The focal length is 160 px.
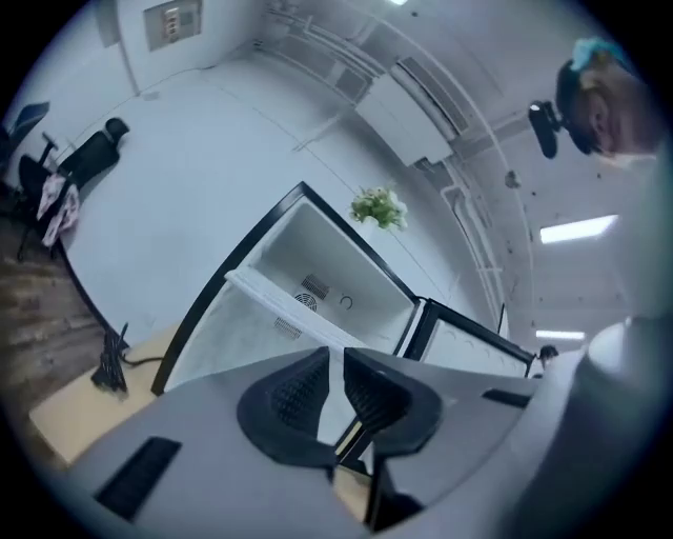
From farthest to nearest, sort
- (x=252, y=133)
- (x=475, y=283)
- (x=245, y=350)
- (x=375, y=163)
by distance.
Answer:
(x=475, y=283), (x=375, y=163), (x=252, y=133), (x=245, y=350)

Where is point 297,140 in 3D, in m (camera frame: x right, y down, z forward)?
(-0.319, -1.045, 1.063)

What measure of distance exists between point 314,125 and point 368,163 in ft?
2.003

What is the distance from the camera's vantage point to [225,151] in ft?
2.692

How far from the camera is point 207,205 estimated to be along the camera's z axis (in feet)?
2.558

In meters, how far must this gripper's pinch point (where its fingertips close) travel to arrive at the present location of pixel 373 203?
0.513

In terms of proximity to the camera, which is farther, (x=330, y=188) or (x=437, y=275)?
(x=437, y=275)

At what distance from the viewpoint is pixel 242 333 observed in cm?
30.3

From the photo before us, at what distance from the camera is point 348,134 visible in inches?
50.35

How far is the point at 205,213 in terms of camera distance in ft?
2.540

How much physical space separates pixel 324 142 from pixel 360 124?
0.611 meters

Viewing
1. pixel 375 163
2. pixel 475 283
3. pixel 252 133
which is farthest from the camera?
pixel 475 283

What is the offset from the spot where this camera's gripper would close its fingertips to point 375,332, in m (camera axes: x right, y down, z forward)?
(0.102, 0.123, 0.309)

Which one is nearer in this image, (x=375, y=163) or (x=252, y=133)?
(x=252, y=133)

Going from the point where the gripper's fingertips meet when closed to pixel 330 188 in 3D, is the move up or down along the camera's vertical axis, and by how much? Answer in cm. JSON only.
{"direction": "up", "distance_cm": 67.7}

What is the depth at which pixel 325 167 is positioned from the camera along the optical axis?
3.776 feet

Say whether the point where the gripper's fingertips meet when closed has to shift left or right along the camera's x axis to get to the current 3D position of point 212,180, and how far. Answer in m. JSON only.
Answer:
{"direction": "left", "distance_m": 0.803}

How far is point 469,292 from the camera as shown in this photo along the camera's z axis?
1892 mm

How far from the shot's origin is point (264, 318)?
32.9 centimetres

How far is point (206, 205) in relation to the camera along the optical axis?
777 mm

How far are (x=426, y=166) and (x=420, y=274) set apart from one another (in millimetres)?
1478

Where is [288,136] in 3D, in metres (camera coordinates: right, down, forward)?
(-0.386, -1.075, 1.035)

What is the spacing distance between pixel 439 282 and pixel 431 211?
2.763 feet

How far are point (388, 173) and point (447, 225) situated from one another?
3.437 ft

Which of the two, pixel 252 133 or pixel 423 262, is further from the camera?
pixel 423 262

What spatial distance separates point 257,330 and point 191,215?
0.924 meters

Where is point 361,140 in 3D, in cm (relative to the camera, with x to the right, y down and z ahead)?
(25.0, -129.6, 133.3)
